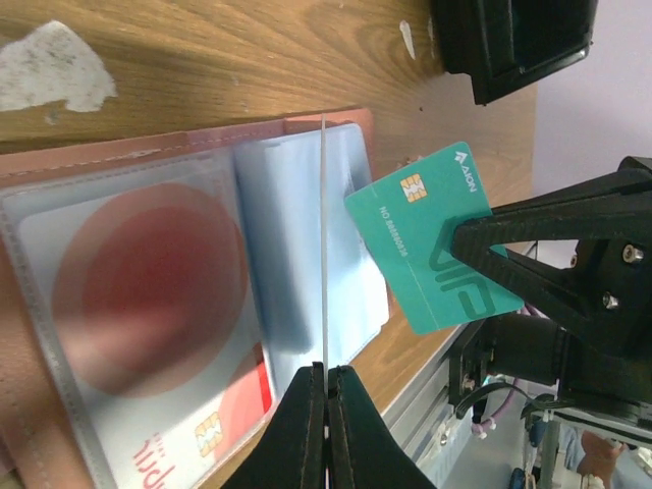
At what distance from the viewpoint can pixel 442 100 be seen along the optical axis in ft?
0.868

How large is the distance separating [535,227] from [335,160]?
0.269 ft

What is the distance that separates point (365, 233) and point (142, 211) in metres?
0.098

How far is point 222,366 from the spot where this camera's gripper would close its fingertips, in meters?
0.043

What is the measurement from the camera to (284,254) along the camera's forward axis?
137mm

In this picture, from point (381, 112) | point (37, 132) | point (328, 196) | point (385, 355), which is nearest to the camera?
point (37, 132)

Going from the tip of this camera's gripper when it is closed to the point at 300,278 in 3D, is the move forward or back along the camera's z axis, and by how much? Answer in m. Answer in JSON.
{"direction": "forward", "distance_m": 0.048}

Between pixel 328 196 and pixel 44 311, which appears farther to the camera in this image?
pixel 328 196

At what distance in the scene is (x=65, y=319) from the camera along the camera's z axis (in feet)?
0.289

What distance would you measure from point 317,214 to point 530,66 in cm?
17.7

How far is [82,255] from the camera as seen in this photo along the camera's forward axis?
0.090 meters

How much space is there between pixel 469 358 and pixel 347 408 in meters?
0.300

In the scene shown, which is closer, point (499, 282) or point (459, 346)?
point (499, 282)

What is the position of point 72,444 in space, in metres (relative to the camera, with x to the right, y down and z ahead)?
(-0.058, 0.045, 0.091)

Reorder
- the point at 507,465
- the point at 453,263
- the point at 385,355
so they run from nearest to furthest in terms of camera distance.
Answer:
the point at 453,263 < the point at 385,355 < the point at 507,465

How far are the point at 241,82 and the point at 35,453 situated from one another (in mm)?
112

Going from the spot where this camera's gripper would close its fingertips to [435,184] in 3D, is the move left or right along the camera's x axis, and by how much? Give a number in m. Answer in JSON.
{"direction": "right", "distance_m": 0.044}

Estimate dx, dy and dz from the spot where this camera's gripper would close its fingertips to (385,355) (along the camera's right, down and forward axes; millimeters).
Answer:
(34, 27, 135)

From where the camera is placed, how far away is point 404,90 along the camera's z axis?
0.219m

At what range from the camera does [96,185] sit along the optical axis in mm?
93

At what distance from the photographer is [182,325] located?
0.110 metres

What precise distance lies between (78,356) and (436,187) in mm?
135

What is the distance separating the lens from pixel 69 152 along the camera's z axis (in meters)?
0.089

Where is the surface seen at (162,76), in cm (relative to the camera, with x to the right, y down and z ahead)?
(-4.3, -4.5, 10.5)

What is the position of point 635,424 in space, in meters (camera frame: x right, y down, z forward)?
(0.265, 0.150, 0.338)

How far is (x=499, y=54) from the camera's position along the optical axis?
22.5 centimetres

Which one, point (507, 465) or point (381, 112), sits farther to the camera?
point (507, 465)
